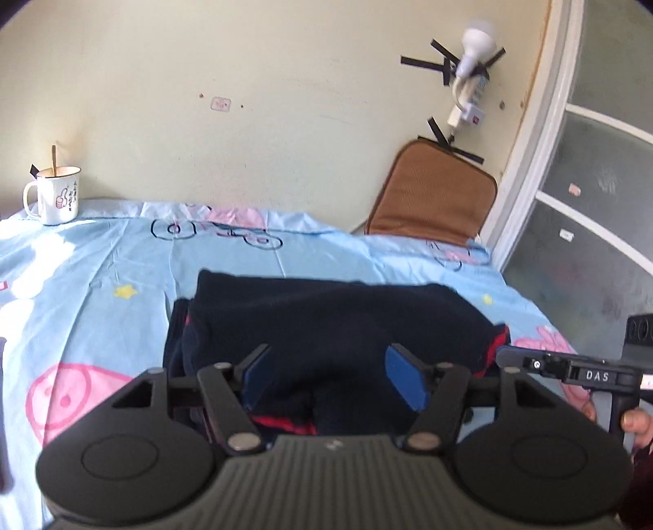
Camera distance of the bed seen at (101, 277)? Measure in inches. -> 11.4 in
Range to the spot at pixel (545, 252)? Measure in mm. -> 661 mm
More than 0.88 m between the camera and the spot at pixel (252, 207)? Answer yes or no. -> no
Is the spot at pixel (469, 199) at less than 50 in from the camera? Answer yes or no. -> yes
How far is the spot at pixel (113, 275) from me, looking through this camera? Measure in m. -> 0.302 m
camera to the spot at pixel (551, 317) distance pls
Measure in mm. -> 636 mm
